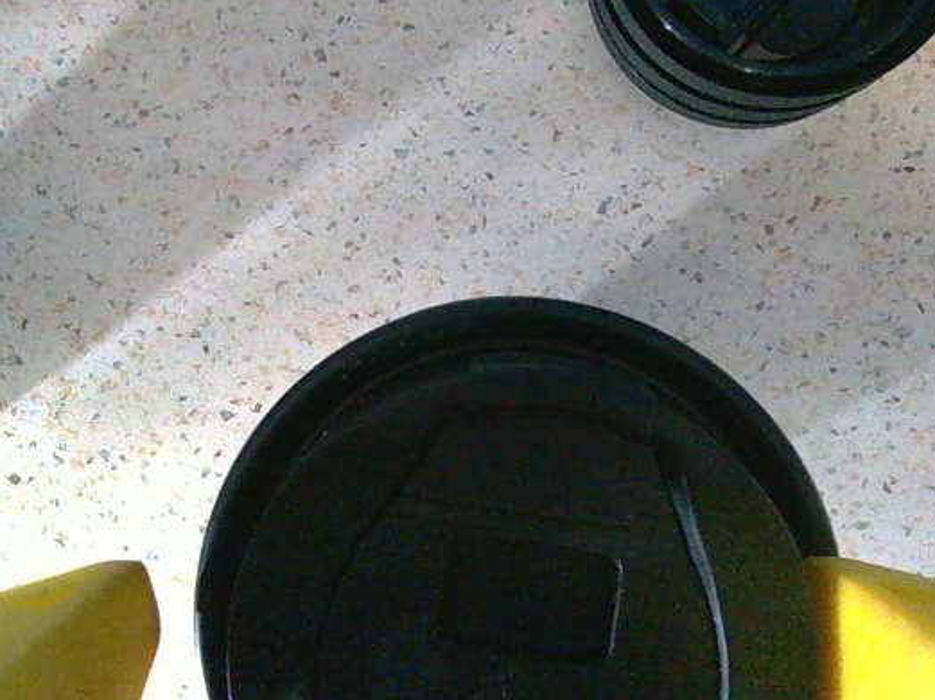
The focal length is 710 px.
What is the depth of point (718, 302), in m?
0.20
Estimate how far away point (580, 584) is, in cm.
8.9
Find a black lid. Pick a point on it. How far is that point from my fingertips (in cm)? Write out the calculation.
Where the fingertips would meet: pixel (470, 596), depth ≈ 9.3 cm
Black lid: pixel (515, 533), depth ≈ 9.0 cm
Ahead = object depth − fingertip depth = 9.0 − 9.3 = -0.3 cm
Right of the fingertips ≈ 0.6 cm
Down from the fingertips ≈ -0.9 cm
Distance = √(ahead² + right² + down²) = √((-0.3)² + 0.6² + (-0.9)²) = 1.1 cm
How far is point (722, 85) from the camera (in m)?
0.17
